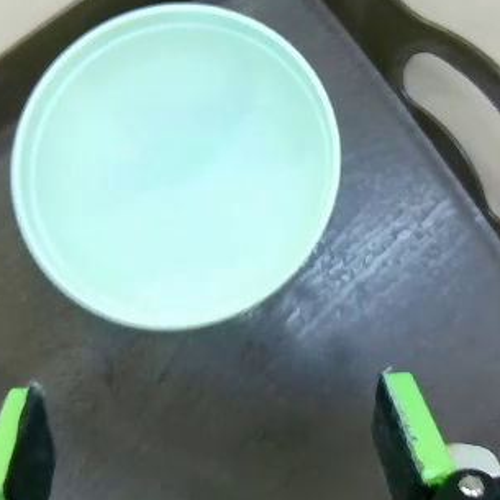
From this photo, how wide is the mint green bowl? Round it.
About 4 inches, judging by the image.

